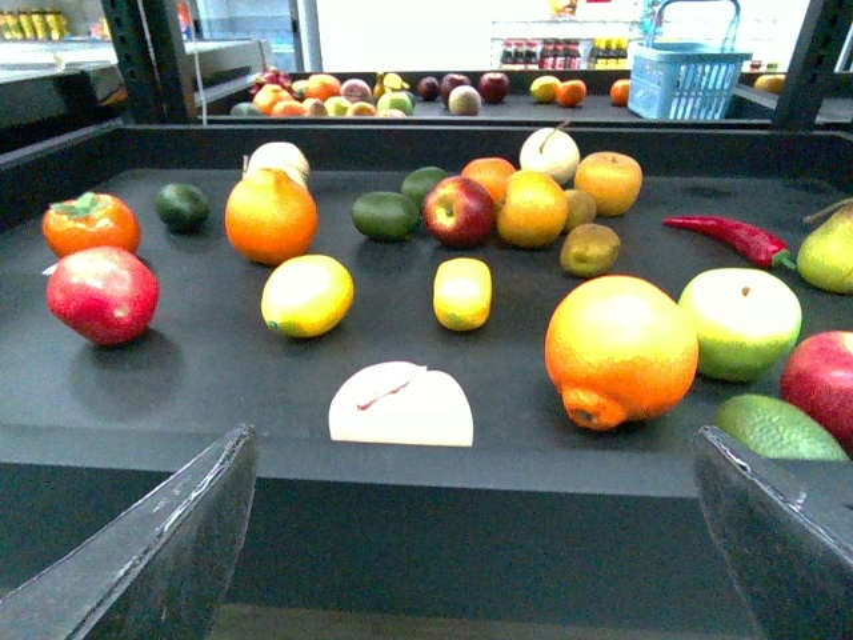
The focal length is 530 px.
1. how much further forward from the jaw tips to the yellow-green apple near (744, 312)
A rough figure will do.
25 centimetres forward.
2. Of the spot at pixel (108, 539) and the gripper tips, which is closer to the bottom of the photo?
The spot at pixel (108, 539) is closer to the bottom edge than the gripper tips.
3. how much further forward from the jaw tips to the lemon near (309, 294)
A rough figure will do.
32 centimetres forward.
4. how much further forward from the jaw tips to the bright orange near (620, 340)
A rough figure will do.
19 centimetres forward.
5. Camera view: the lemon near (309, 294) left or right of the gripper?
That's left.
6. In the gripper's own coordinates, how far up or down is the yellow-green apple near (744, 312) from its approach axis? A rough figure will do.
The gripper should go 11 centimetres down.
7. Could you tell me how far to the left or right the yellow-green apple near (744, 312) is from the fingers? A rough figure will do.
My estimate is 21 centimetres to the right.
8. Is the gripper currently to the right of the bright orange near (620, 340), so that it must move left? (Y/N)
N
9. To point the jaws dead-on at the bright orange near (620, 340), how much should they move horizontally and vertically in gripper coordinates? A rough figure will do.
Move 11 centimetres to the right and 9 centimetres down.
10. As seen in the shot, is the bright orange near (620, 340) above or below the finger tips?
The bright orange near (620, 340) appears above the finger tips in the shot.
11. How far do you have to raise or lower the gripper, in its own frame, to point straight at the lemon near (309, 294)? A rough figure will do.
For the arm to point straight at the lemon near (309, 294), its up/down shift in the end effector's frame is 13 centimetres down.
